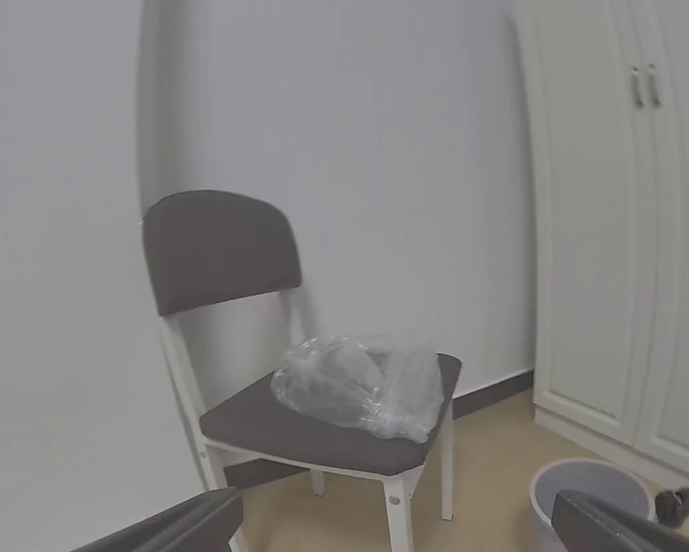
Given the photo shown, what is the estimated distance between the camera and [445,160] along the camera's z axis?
43.04 inches

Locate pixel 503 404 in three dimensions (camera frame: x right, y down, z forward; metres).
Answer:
(0.646, 0.517, 1.241)

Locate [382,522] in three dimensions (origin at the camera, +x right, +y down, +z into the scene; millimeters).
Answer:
(79, 611, 721)

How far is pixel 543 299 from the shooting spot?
3.275 feet

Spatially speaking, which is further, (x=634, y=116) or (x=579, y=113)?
(x=579, y=113)

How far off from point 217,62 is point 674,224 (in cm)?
121.0

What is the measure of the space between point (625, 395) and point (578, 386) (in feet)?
0.54

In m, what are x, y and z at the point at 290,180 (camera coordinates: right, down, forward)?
(-0.147, -0.259, 0.932)

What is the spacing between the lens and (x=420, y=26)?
40.41 inches

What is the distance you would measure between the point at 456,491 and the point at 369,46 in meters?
1.33

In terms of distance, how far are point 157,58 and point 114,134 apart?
16.19 inches

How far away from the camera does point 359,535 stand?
687mm

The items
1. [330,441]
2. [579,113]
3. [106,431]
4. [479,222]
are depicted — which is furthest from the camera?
[479,222]

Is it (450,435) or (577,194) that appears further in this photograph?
(577,194)

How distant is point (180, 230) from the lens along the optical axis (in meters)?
0.54

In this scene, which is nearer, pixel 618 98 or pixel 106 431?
pixel 106 431

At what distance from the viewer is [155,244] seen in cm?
50.5

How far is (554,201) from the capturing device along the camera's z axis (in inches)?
36.32

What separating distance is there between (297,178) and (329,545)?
93.8 cm

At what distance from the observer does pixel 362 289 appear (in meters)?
1.02

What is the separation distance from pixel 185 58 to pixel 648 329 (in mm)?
1382

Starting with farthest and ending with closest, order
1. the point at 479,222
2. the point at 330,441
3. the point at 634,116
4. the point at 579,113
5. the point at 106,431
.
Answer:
the point at 479,222, the point at 579,113, the point at 634,116, the point at 106,431, the point at 330,441

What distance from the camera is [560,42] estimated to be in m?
0.80
